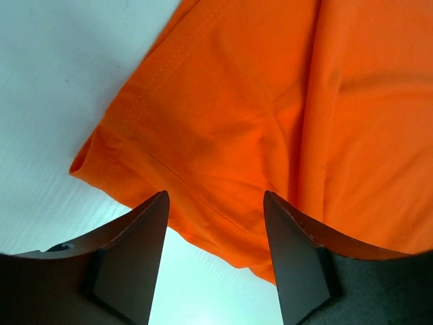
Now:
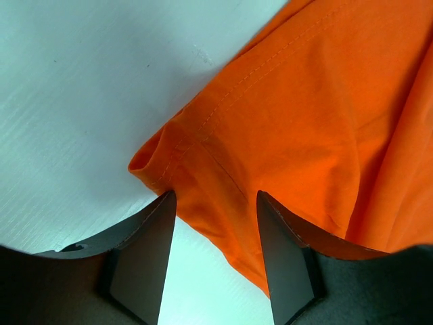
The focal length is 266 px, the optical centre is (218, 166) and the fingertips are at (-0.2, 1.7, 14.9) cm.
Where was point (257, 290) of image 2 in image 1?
[220, 259]
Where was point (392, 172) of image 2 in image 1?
[311, 133]
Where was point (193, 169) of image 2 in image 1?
[130, 162]
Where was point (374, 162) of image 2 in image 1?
[295, 126]
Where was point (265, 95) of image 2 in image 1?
[180, 87]
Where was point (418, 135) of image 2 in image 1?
[325, 96]
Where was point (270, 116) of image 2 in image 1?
[189, 103]
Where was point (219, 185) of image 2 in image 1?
[155, 172]
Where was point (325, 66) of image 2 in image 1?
[227, 52]
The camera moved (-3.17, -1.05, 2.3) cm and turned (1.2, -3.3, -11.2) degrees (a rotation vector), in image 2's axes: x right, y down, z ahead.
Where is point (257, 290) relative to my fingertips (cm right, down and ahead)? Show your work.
Same point in image 1: (220, 259)
Lens distortion: small
Corrected for the turn = (220, 259) rotated by (-1.2, 3.3, 11.2) degrees = (217, 265)
Disparity in x = 217 - 257 = -40 px
Pixels from centre = 217 - 218 = -1 px
Depth = (focal length * move right - pixels from centre * move ahead) / disparity = (266 * (-3.17) - (-1) * 2.3) / (-40) = (-843.22 - (-2.3)) / (-40) = -840.92 / (-40) = 21.0 cm
Right of the camera = (x - centre x) * depth / focal length = (257 - 218) * 21.0 / 266 = 3.1 cm
Down from the camera = (y - centre y) * depth / focal length = (290 - 166) * 21.0 / 266 = 9.8 cm
Offset = (right, down, depth) - fingertips = (3.1, 9.8, 21.0) - (-0.2, 1.7, 14.9) = (3.3, 8.1, 6.1) cm
Would the fingertips close on that exact spot? no
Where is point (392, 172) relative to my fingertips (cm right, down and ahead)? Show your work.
Same point in image 1: (311, 133)
Lens distortion: small
Corrected for the turn = (311, 133) rotated by (-1.2, 3.3, 11.2) degrees = (333, 159)
Disparity in x = 333 - 392 = -59 px
Pixels from centre = 333 - 218 = 115 px
Depth = (focal length * move right - pixels from centre * move ahead) / disparity = (266 * (-3.17) - 115 * 2.3) / (-59) = (-843.22 - 264.5) / (-59) = -1107.72 / (-59) = 18.8 cm
Right of the camera ≈ 12.5 cm
Down from the camera ≈ 0.4 cm
Offset = (right, down, depth) - fingertips = (12.5, 0.4, 18.8) - (-0.2, 1.7, 14.9) = (12.7, -1.3, 3.9) cm
Would the fingertips close on that exact spot? no
